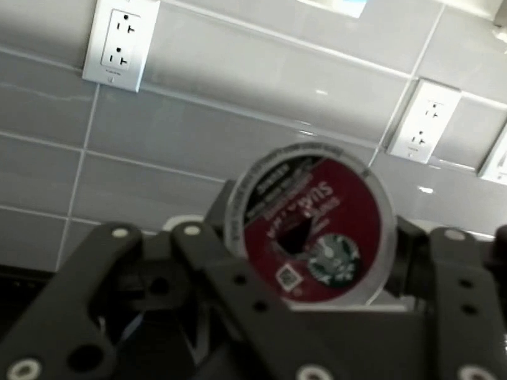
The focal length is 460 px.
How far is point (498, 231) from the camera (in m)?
0.12
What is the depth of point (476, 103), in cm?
65.2
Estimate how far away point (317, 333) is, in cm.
8.7
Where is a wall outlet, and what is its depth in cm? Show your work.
Pixel: (436, 98)
Opposite edges: (407, 158), (442, 84)
Span in the image = √((442 - 407)² + (158 - 84)²) = 82 px
True span ≈ 11.2 cm
Depth = focal length × true span / span in the image = 460 × 11.2 / 82 = 62.8 cm
